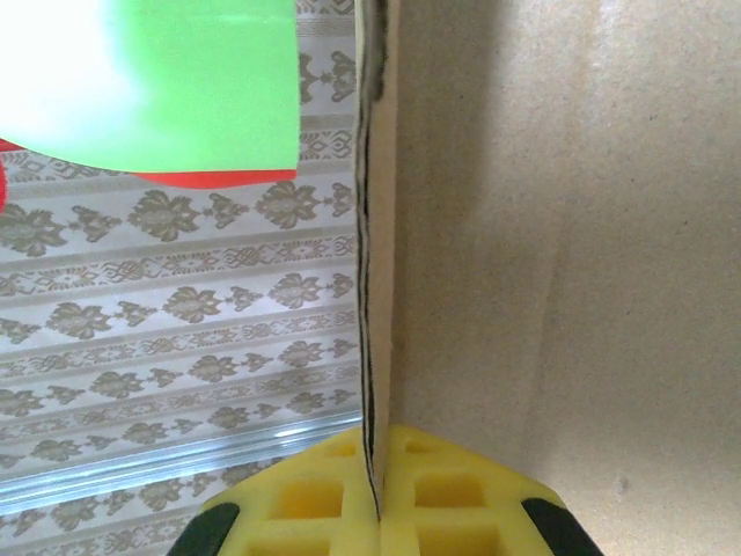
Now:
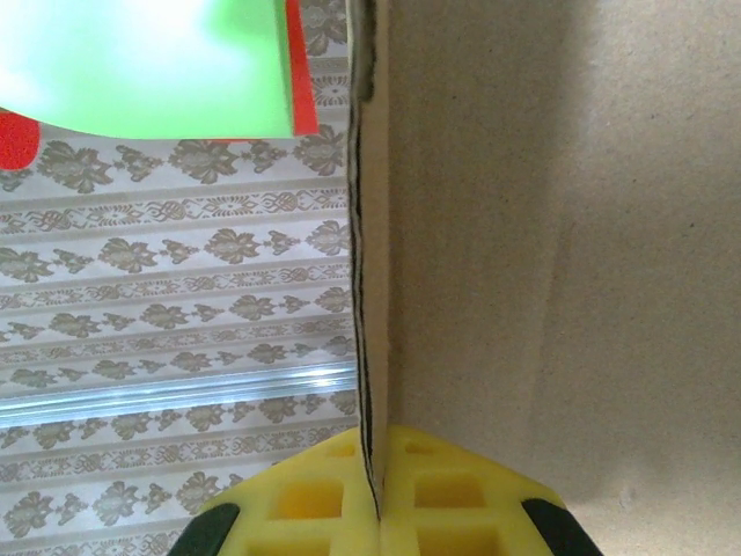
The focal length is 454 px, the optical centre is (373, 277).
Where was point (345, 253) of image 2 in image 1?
[308, 303]
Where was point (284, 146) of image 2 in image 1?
[246, 201]
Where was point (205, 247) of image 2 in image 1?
[164, 307]
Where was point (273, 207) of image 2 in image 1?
[235, 263]
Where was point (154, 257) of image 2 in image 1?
[108, 321]
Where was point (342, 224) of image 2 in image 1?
[304, 276]
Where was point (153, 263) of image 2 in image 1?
[107, 327]
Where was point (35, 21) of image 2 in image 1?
[74, 57]
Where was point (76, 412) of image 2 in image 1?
[9, 505]
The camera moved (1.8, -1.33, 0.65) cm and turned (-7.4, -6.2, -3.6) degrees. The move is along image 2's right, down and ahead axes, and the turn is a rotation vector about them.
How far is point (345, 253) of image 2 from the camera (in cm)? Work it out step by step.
In image 1: (308, 303)
Lens distortion: small
Without the rotation = (308, 303) rotated by (7.4, 6.2, 3.6) degrees = (358, 242)
Shift in x = 358 - 345 = 13 px
Pixels from centre = 358 - 373 = -15 px
Depth = (focal length * move right - pixels from centre * move ahead) / shift = (454 * 1.8 - (-15) * 0.65) / 13 = (817.2 - (-9.75)) / 13 = 826.95 / 13 = 63.6 cm
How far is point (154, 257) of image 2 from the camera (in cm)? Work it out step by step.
In image 1: (108, 321)
Lens distortion: small
Without the rotation = (108, 321) rotated by (7.4, 6.2, 3.6) degrees = (170, 247)
Shift in x = 170 - 154 = 16 px
Pixels from centre = 170 - 373 = -203 px
Depth = (focal length * move right - pixels from centre * move ahead) / shift = (454 * 1.8 - (-203) * 0.65) / 16 = (817.2 - (-131.95)) / 16 = 949.15 / 16 = 59.3 cm
